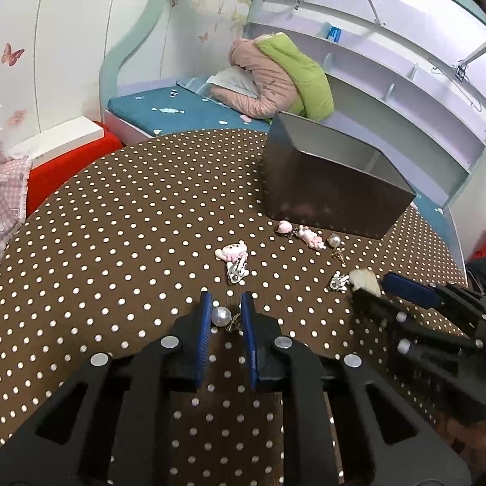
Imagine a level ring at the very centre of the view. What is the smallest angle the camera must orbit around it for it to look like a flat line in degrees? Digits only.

48

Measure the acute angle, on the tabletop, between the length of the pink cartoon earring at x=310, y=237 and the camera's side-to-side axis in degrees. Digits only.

15

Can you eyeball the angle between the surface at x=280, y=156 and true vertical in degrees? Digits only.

2

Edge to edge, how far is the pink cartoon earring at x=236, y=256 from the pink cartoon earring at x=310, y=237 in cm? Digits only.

3.1

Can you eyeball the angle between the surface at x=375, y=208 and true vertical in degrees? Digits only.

1

